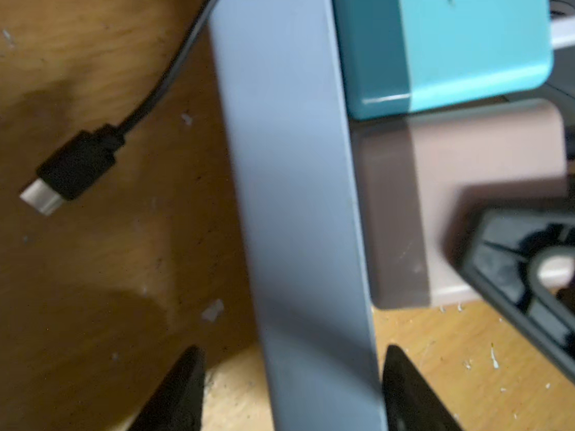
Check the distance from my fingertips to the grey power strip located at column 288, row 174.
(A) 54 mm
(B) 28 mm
(A)
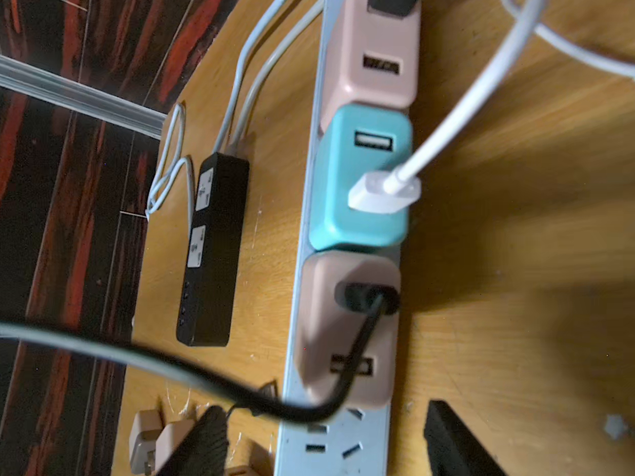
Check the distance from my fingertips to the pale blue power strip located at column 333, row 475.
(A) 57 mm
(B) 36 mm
(A)
